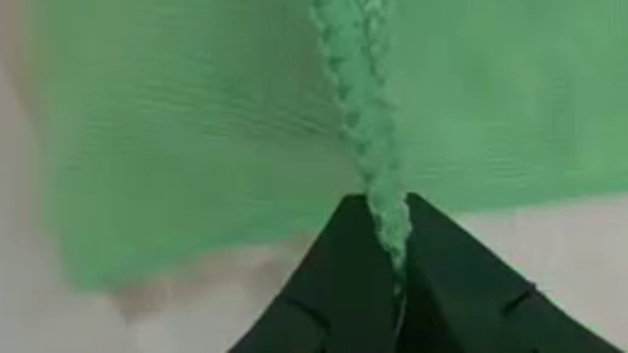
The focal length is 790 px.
In camera coordinates, the point at 230,157 has a depth of 8.2 in.
The depth at the point at 178,242 is 8.3 in.
Along the camera's viewing axis, the point at 242,81 is 8.1 in out.
The distance from the point at 242,81 to the point at 20,178 is 2.5 in.
From the point at 446,188 to the point at 101,344 it is 4.0 in.
Relative to the camera, the point at 446,188 sits at a depth of 8.6 in.
